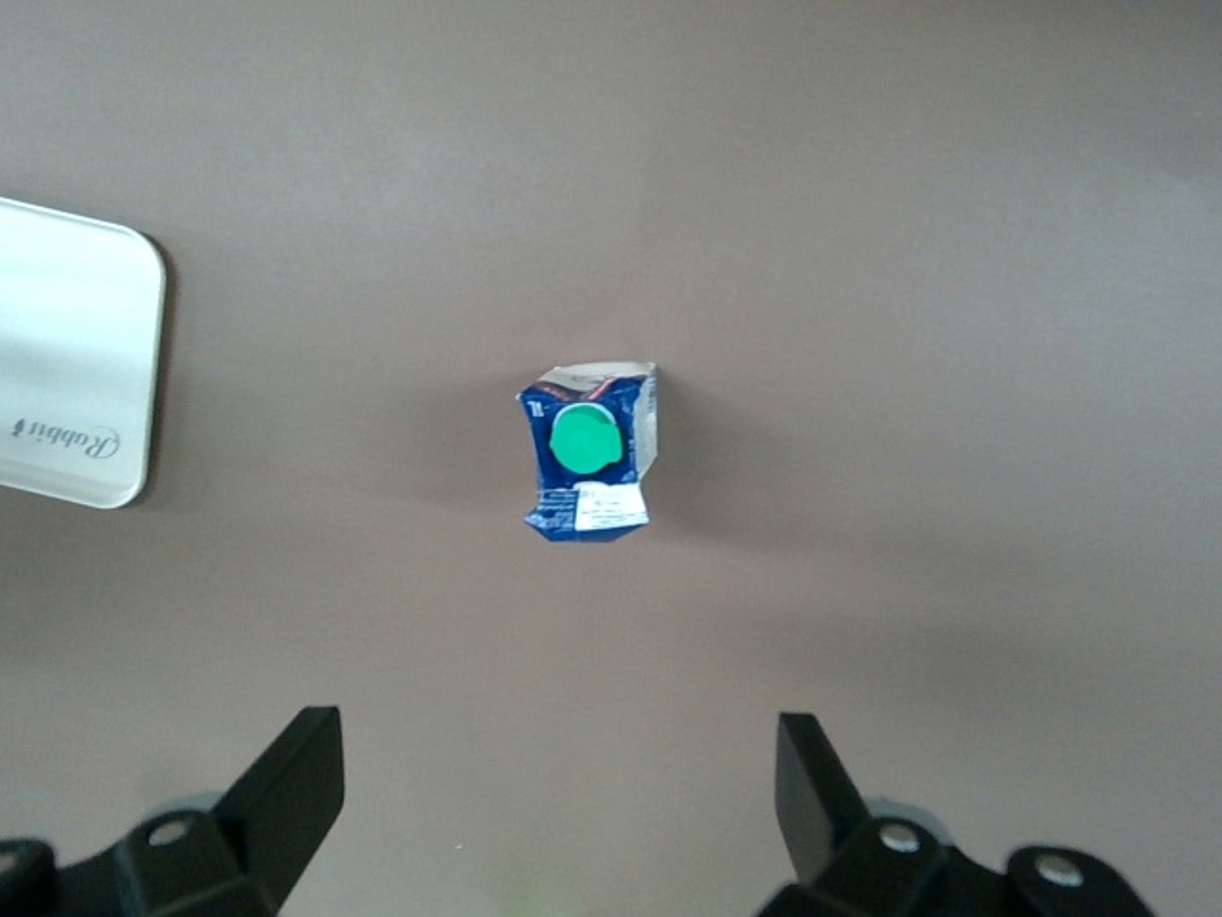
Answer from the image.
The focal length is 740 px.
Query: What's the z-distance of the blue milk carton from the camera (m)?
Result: 0.35 m
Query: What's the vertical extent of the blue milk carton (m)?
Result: 0.20 m
